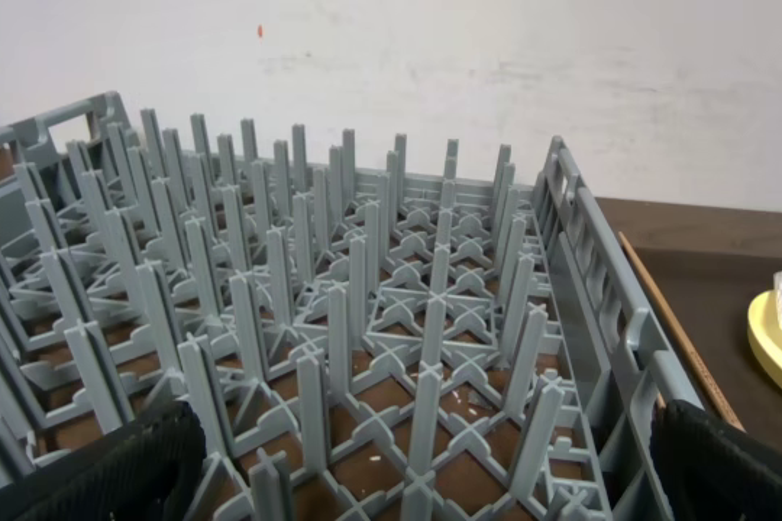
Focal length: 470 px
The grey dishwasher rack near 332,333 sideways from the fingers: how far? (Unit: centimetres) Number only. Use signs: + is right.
-5.0
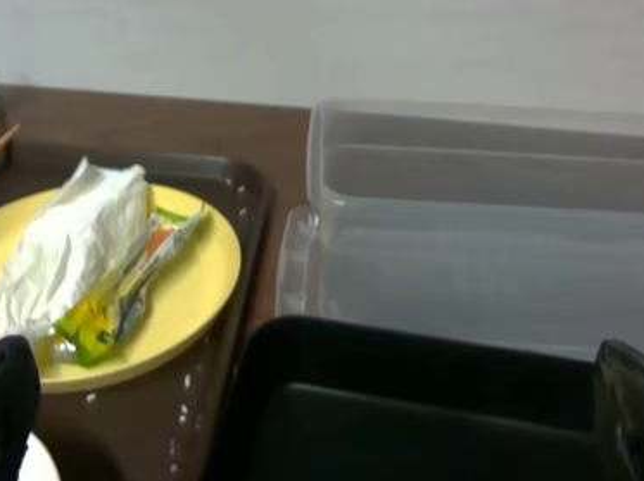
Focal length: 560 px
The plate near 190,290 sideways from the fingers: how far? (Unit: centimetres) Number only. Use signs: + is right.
-7.3
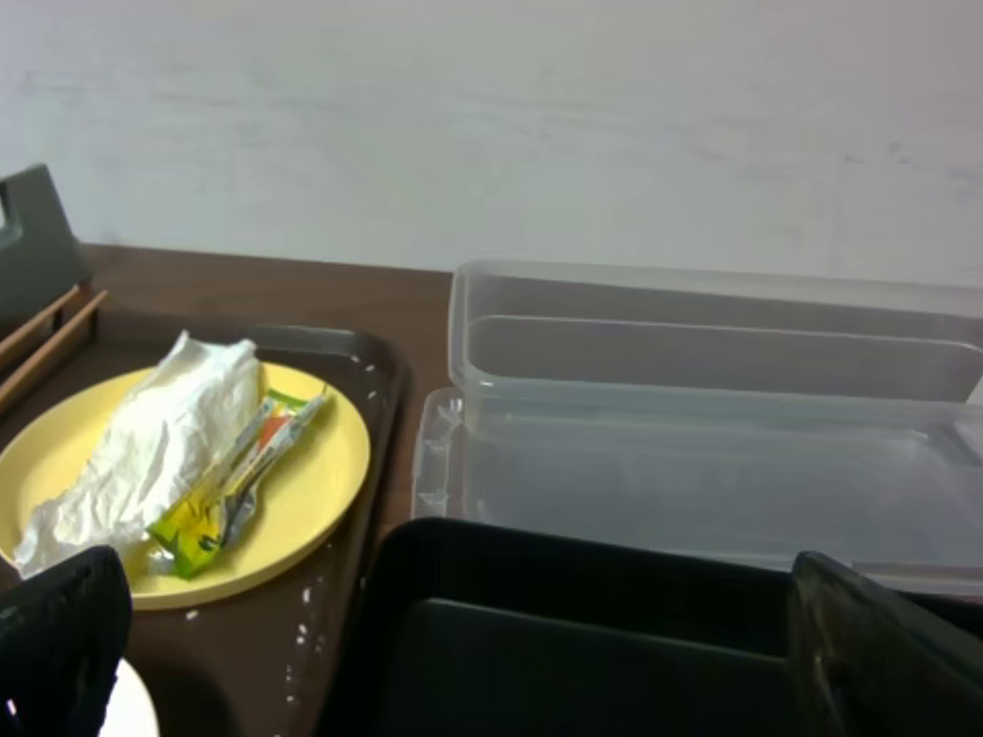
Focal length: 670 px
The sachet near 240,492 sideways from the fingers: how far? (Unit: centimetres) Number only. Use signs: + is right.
-10.3
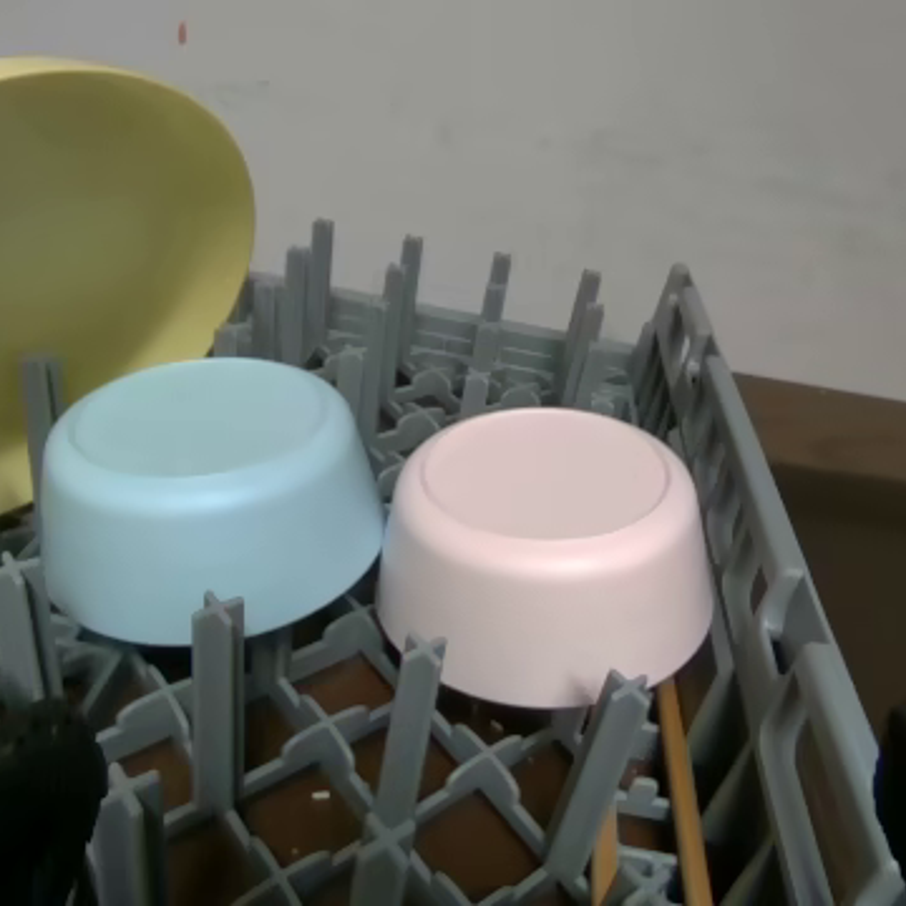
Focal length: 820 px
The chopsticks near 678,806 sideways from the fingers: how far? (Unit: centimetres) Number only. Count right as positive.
6.5
